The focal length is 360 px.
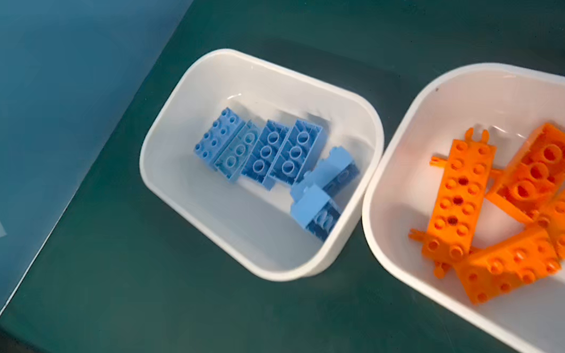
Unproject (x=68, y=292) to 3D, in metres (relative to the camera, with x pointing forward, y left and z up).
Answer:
(0.445, 0.281, -0.142)

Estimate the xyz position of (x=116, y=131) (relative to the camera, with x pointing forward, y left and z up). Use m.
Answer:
(0.523, 0.247, 0.062)

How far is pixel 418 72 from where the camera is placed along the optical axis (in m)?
0.375

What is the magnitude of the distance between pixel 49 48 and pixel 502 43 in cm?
50.6

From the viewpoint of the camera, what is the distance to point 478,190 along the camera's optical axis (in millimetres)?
288

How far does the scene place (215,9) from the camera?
534 mm

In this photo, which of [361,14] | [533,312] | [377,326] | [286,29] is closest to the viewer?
[533,312]

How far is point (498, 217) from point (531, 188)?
0.032 meters

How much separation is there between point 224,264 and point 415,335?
0.194 metres

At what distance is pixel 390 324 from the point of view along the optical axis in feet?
0.976

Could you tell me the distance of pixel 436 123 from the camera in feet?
0.998

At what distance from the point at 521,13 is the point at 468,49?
53mm

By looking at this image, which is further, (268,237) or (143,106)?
(143,106)

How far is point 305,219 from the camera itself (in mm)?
288

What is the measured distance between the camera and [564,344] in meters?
0.252

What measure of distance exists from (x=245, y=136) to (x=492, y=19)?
0.264 m

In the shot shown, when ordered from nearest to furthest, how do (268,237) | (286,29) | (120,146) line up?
(268,237), (286,29), (120,146)

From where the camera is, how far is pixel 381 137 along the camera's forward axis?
291 mm

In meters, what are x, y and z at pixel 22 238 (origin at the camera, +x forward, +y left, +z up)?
(0.494, 0.379, -0.084)

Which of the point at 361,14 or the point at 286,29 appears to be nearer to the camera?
the point at 361,14

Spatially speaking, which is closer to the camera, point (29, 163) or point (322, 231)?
point (322, 231)

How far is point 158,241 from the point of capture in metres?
0.420

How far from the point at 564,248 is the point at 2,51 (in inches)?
22.79
